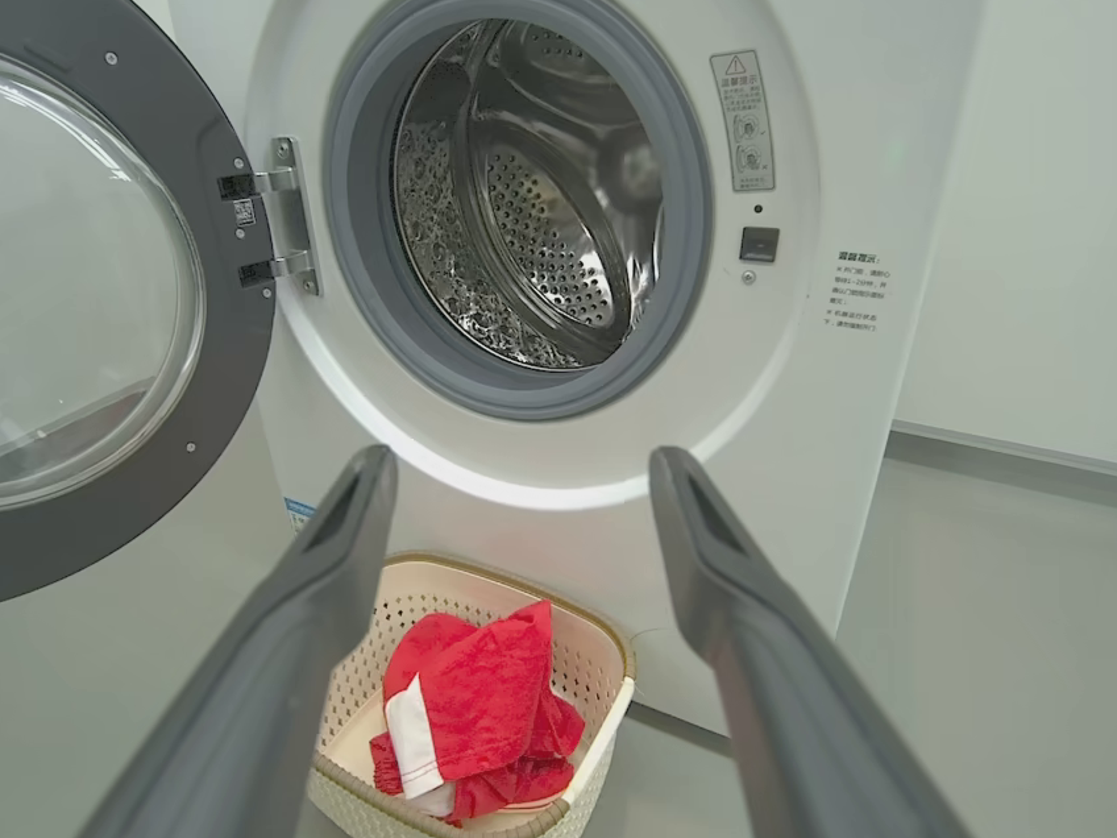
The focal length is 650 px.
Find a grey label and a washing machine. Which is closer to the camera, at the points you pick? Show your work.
Grey label: at (735, 66), depth ≈ 35.8 cm
Washing machine: at (489, 211), depth ≈ 87.2 cm
Compare the depths: 35.8 < 87.2
Answer: grey label
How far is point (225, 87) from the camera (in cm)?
51.6
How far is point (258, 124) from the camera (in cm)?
52.8
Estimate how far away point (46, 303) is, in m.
0.42
